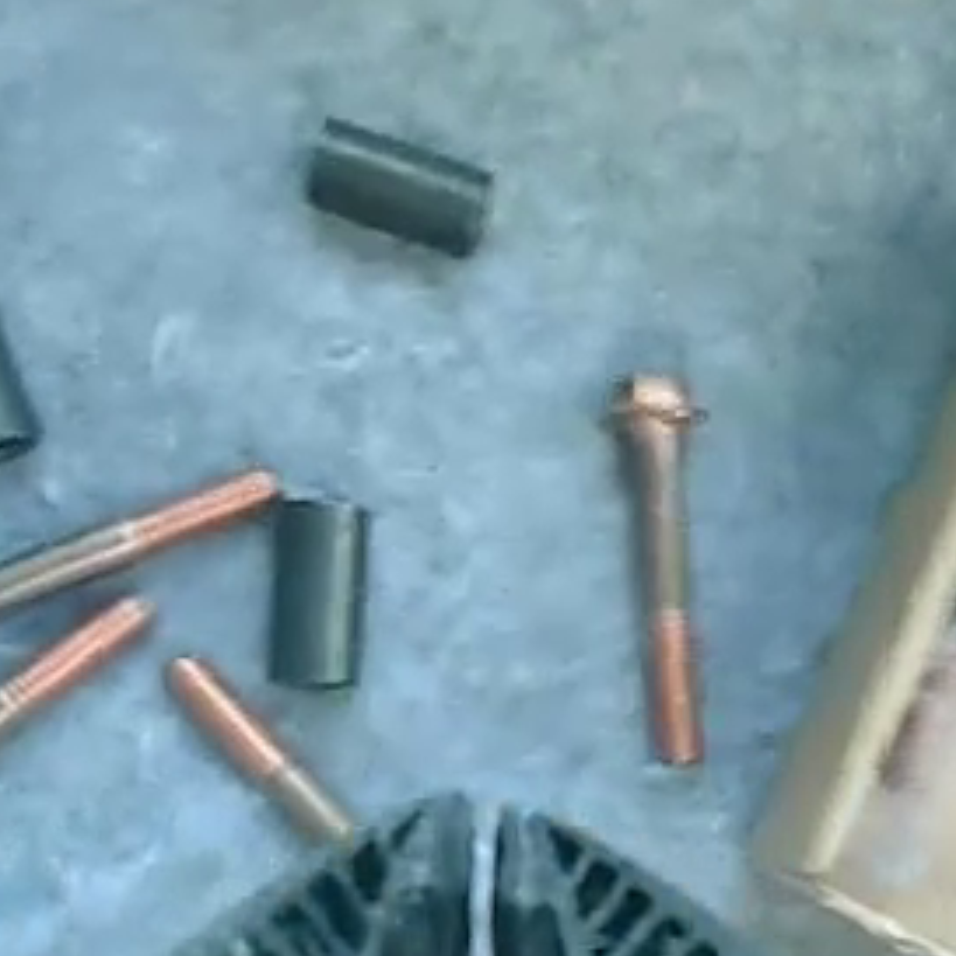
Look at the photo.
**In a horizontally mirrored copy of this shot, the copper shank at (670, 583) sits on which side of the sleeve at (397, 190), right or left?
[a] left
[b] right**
a

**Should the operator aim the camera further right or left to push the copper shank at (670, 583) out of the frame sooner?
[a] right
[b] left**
b

